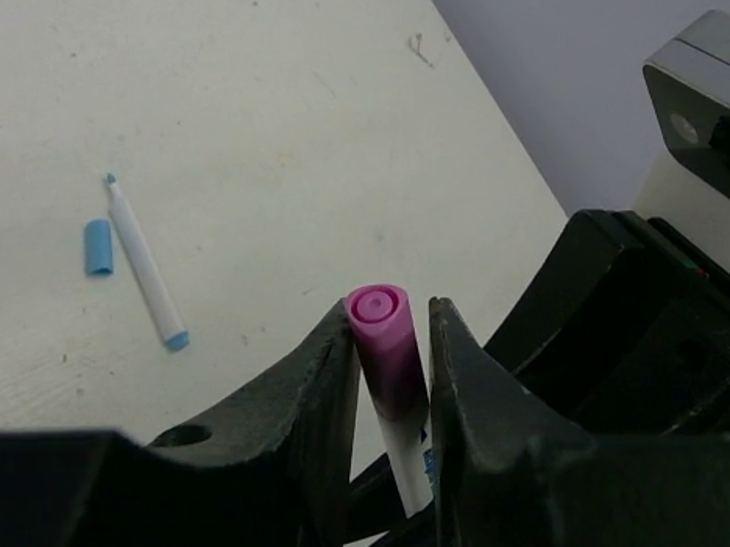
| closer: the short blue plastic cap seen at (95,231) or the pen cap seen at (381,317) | pen cap |
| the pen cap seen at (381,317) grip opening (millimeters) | 11 |
